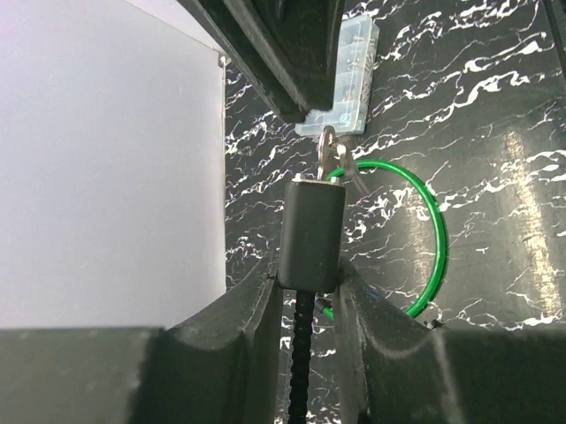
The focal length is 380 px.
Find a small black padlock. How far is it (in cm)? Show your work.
Pixel: (316, 198)
Opposite edges: (306, 291), (316, 180)
Apparent span = √((316 - 306)² + (291 - 180)²) = 111 px
Actual span ≈ 3.1 cm
Depth = focal length · actual span / apparent span = 380 · 3.1 / 111 = 10.6 cm
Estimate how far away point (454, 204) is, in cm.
52.9
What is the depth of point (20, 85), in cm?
67.0
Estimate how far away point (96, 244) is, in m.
0.707
